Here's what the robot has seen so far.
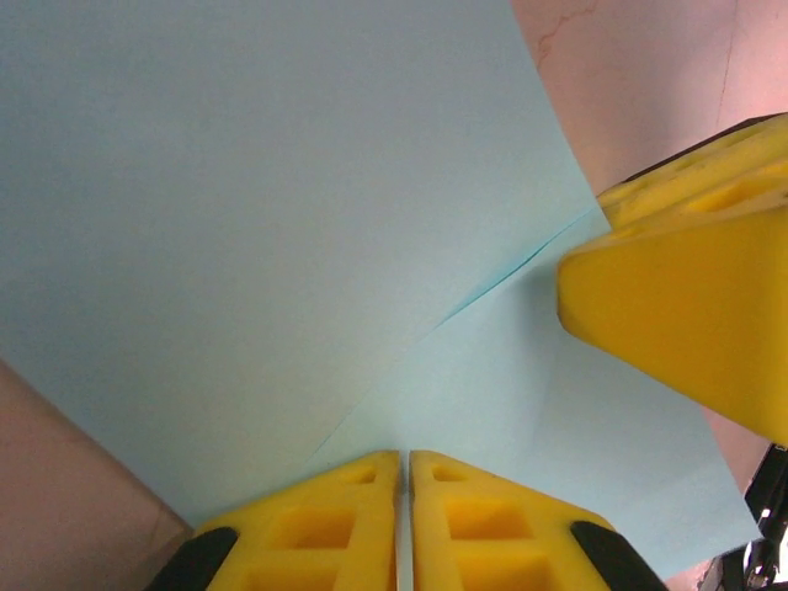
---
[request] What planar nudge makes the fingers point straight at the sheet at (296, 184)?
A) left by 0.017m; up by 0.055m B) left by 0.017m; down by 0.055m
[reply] A) left by 0.017m; up by 0.055m
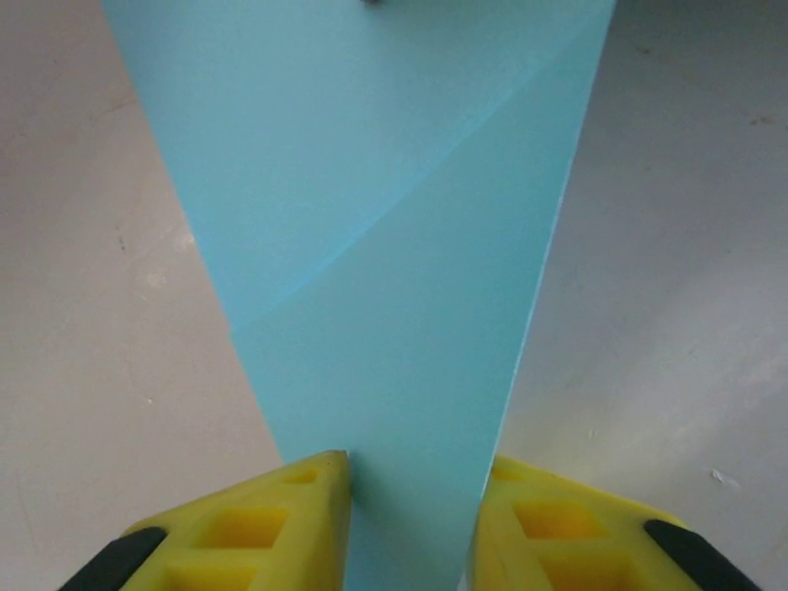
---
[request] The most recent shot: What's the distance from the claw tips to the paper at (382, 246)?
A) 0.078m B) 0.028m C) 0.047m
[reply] C) 0.047m
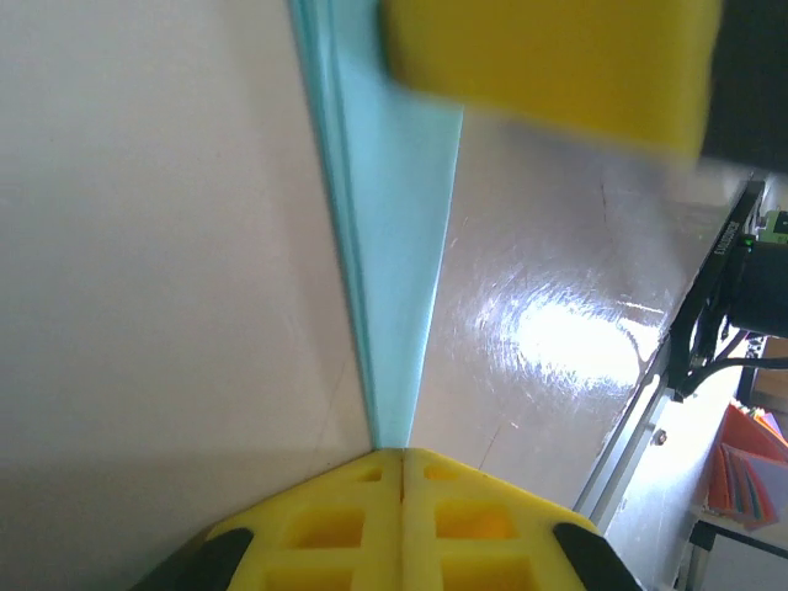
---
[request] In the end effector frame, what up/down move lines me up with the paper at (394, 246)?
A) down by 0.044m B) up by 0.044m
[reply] B) up by 0.044m
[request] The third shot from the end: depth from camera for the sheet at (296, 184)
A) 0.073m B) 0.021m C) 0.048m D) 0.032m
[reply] A) 0.073m
